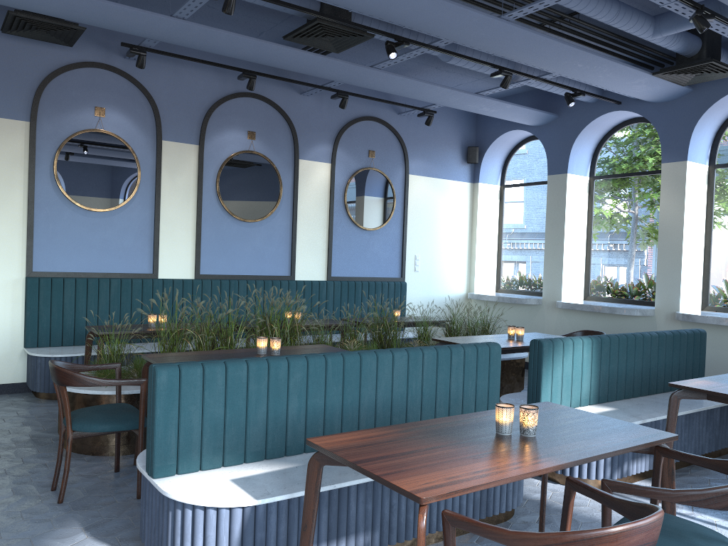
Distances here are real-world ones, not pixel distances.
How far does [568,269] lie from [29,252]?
6.42m

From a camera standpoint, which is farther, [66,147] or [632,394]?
[66,147]

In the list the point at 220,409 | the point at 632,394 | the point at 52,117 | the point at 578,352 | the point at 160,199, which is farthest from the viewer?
the point at 160,199

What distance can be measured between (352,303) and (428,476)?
6369mm

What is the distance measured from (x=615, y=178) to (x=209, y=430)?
22.9ft

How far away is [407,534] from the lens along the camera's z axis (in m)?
3.10

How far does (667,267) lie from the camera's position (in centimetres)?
718

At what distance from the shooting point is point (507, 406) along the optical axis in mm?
2654

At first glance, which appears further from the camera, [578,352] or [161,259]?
[161,259]

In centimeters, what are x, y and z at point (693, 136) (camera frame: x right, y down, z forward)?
(366, -152, 700)

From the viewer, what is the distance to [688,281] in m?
7.14

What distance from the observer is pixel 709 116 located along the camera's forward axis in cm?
696

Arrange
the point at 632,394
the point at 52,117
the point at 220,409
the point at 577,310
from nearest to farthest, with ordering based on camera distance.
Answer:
1. the point at 220,409
2. the point at 632,394
3. the point at 52,117
4. the point at 577,310

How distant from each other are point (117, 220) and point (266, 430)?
4425 mm

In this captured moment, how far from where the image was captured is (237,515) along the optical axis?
2594 millimetres

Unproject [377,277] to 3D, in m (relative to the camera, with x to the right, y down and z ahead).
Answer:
(0.18, 0.06, 8.70)

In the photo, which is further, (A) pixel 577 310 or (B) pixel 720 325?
(A) pixel 577 310

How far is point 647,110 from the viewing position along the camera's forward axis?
741 cm

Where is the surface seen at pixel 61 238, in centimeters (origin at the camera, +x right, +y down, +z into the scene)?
(-308, -35, 642)

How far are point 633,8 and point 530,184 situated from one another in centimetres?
404

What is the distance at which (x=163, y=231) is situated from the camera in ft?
23.0

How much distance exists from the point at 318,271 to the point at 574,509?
498cm

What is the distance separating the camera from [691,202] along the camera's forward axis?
7.11m
